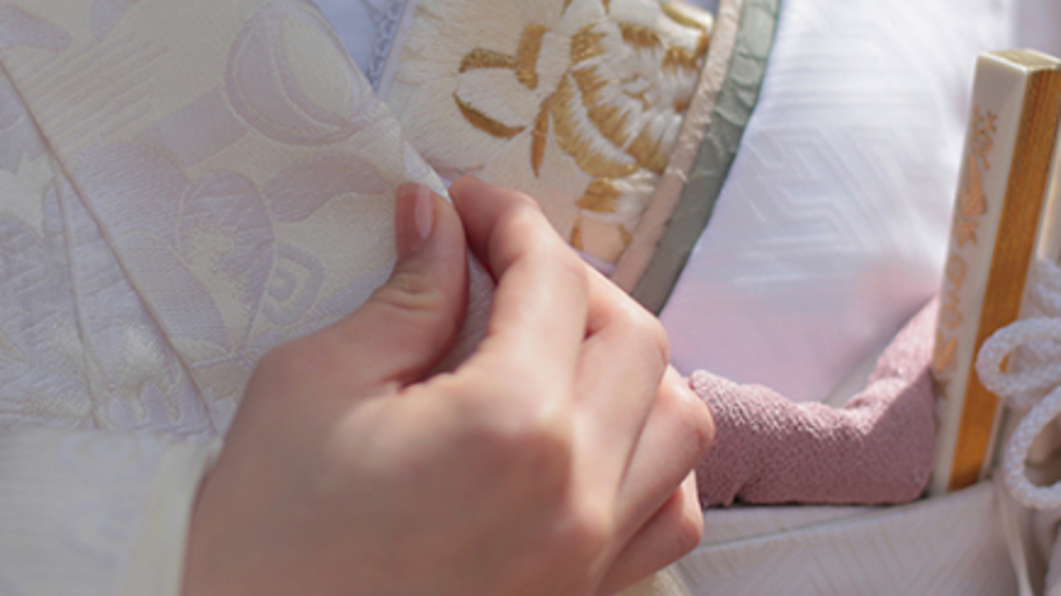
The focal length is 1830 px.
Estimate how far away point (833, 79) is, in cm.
40.1
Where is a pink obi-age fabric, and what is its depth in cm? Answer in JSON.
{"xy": [826, 434], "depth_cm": 37.7}
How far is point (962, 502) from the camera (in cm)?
39.7
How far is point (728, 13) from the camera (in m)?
0.400
